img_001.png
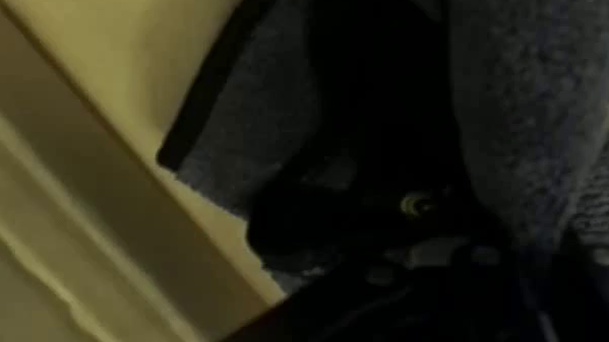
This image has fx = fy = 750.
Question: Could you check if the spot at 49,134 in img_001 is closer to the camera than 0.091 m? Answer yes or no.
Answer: No

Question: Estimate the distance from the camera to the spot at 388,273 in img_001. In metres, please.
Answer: 0.120 m

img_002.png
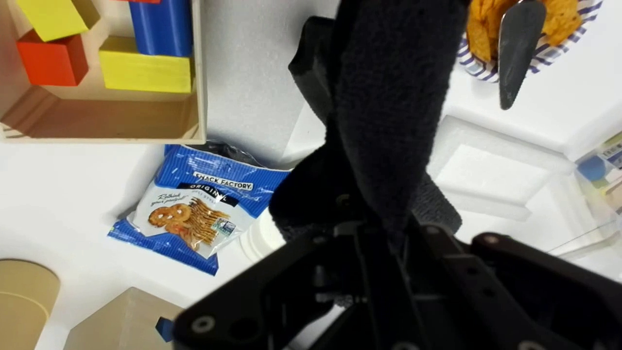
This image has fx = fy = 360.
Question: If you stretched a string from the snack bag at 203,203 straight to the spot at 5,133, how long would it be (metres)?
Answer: 0.194 m

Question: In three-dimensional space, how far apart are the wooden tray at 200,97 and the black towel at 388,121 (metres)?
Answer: 0.172 m

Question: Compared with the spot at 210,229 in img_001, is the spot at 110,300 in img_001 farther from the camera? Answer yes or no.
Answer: No

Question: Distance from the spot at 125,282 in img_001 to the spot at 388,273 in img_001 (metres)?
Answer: 0.084 m

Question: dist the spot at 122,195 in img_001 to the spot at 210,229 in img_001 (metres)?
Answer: 0.031 m

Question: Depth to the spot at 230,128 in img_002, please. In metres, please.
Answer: 0.376 m

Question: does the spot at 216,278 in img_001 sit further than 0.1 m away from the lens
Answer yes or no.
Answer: Yes

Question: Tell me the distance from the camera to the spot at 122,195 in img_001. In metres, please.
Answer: 0.197 m

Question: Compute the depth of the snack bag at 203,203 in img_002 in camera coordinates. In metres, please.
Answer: 0.398 m

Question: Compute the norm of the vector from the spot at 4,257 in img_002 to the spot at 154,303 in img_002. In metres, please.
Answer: 0.188 m

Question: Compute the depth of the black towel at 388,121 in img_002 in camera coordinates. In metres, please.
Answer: 0.111 m

